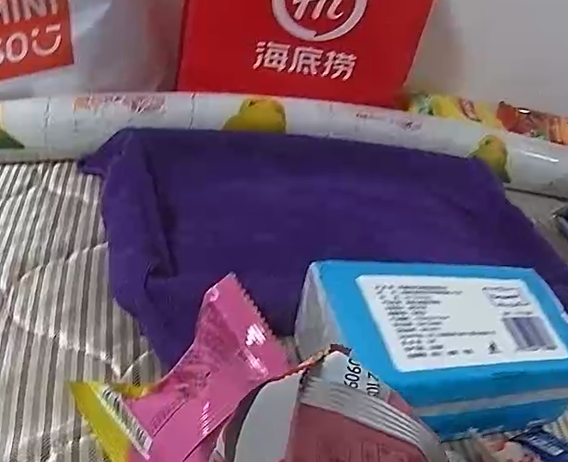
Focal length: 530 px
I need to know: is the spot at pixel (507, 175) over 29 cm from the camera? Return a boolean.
True
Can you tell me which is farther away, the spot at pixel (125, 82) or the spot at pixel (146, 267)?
The spot at pixel (125, 82).
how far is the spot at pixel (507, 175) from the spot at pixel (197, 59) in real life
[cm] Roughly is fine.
34 cm.
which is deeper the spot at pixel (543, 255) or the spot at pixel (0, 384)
The spot at pixel (543, 255).
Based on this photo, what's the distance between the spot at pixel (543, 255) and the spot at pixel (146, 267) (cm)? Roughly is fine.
32 cm.
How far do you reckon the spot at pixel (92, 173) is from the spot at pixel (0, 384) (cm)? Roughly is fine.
22 cm.
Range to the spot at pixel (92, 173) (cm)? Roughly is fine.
42 cm.
